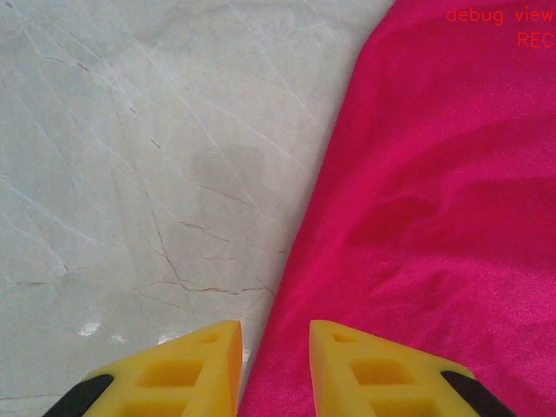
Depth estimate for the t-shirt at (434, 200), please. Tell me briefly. About 147mm.
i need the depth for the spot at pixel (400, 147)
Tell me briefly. 142mm.
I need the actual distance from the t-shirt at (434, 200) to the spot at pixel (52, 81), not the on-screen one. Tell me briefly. Estimated: 162mm.
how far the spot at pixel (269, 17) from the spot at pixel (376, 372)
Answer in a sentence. It comes to 132mm.
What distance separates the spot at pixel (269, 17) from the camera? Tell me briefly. Somewhere near 137mm.
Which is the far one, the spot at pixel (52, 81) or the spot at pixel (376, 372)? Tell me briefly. Probably the spot at pixel (52, 81).
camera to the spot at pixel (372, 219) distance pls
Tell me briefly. About 147mm.
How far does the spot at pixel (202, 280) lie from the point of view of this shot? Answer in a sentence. That's 145mm.
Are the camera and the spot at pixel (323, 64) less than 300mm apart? Yes
